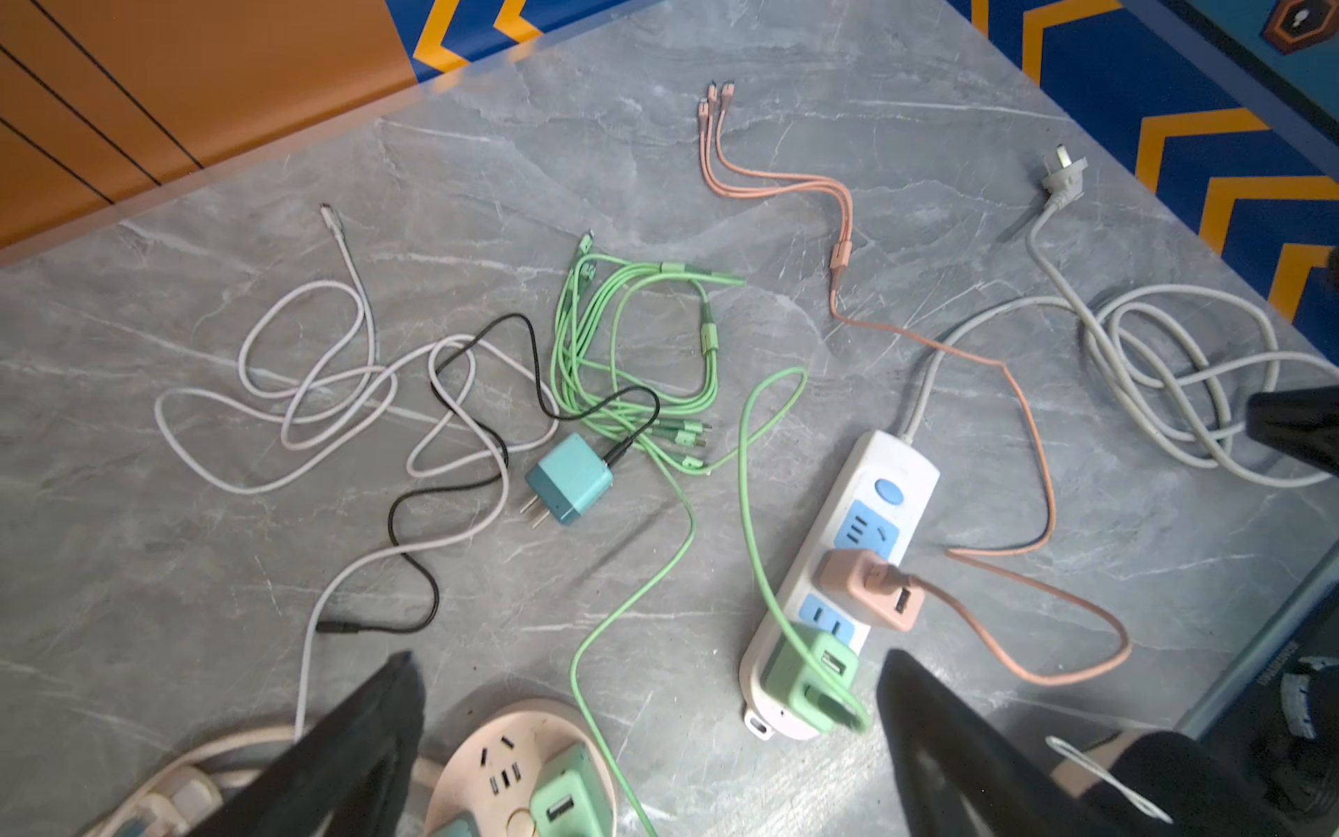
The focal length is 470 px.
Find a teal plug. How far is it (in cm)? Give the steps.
Position in the image: (569, 478)
Opposite edges: (539, 461), (587, 509)
Span in pixels = √((587 - 539)² + (509 - 461)²) = 68 px
Actual span ≈ 4.3 cm
Depth = focal length × actual span / span in pixels = 470 × 4.3 / 68 = 29.7 cm
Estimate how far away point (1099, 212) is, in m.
0.435
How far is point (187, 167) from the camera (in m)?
0.410
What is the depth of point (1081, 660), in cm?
31.6
